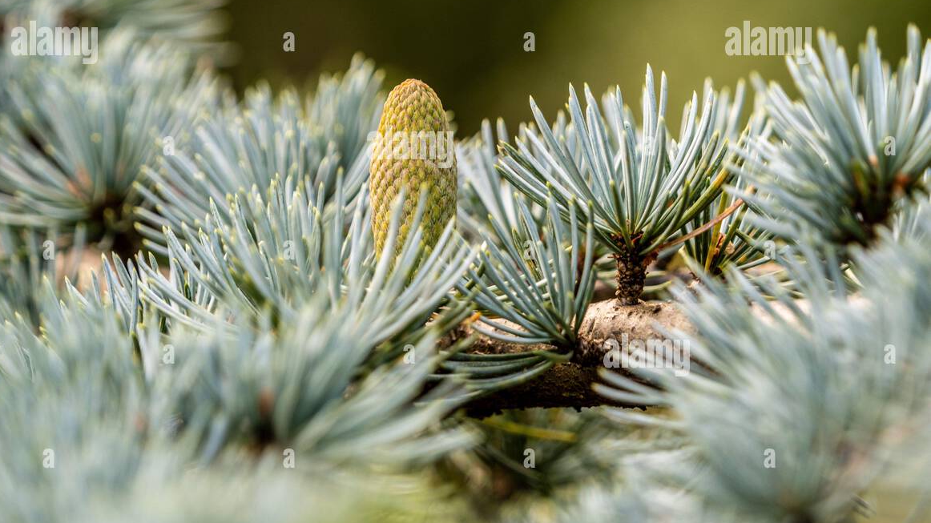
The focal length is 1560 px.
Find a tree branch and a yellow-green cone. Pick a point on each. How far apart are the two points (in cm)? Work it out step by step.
Tree branch: pixel (583, 361), depth ≈ 24.6 cm
Yellow-green cone: pixel (413, 163), depth ≈ 24.5 cm
Gap in the image plane ≈ 4.1 cm
Depth gap = 24.6 - 24.5 = 0.1 cm
Distance = sqrt(gap in the image plane^2 + depth gap^2) = sqrt(4.1^2 + 0.1^2) = 4.1 cm
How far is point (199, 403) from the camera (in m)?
0.213
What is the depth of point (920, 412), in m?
0.199
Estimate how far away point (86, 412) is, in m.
0.209
